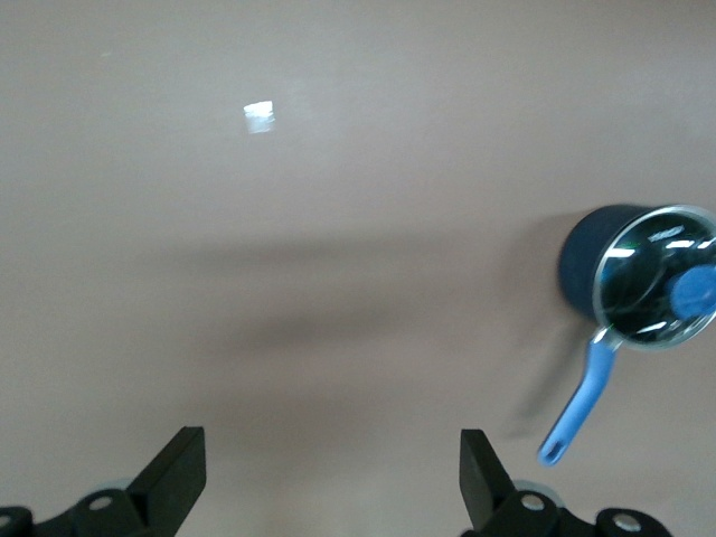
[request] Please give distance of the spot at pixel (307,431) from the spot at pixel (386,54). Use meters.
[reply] about 0.473 meters
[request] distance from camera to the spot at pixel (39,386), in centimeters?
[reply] about 51.7 centimeters
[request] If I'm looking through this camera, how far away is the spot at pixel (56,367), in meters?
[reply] about 0.514 meters
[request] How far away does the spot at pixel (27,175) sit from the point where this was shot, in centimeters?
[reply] about 45.9 centimeters
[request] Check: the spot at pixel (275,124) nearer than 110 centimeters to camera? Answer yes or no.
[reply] yes
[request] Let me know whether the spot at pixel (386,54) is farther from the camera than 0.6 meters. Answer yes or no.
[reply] no
